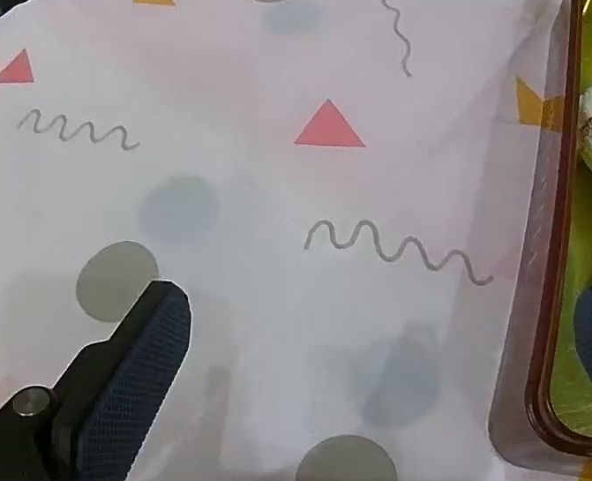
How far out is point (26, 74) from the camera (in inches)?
9.93

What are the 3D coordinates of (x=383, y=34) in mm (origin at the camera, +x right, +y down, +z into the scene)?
(42, -100, 251)

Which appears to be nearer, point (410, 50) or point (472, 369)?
point (472, 369)

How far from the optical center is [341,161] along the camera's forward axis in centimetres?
21.6

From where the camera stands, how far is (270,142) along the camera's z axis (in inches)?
8.75

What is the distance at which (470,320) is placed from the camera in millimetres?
182

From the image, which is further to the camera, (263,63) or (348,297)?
(263,63)

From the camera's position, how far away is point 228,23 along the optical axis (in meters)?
0.262

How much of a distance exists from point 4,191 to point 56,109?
48 millimetres

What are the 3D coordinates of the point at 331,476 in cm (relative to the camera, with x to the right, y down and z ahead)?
(0.9, 7.6, 16.2)

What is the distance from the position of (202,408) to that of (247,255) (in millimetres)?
58

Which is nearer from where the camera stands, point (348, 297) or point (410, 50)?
point (348, 297)

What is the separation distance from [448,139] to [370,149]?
0.034 m

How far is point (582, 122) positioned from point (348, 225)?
100mm

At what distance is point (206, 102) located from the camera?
0.235 m

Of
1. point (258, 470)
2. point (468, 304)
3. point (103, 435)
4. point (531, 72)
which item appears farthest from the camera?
point (531, 72)

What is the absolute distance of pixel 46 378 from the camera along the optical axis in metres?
0.178

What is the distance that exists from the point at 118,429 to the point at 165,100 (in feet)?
0.590

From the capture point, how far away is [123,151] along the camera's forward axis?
0.225 meters

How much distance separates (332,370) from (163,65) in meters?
0.162

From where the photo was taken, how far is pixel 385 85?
23.5cm

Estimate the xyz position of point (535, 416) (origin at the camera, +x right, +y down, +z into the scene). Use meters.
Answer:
(0.058, 0.047, 0.124)

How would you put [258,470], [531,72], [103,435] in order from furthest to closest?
[531,72] > [258,470] > [103,435]
